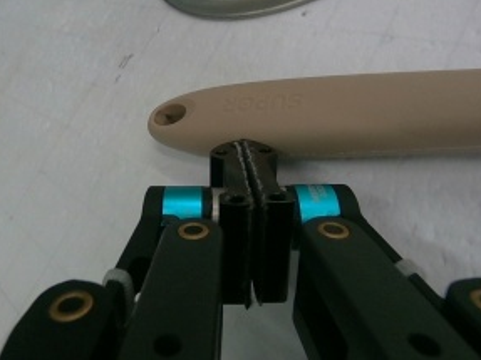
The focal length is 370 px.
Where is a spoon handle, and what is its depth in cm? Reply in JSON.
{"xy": [384, 113], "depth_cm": 9.1}
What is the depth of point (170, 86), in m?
0.147
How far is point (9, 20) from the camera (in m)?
0.256
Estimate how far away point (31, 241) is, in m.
0.151
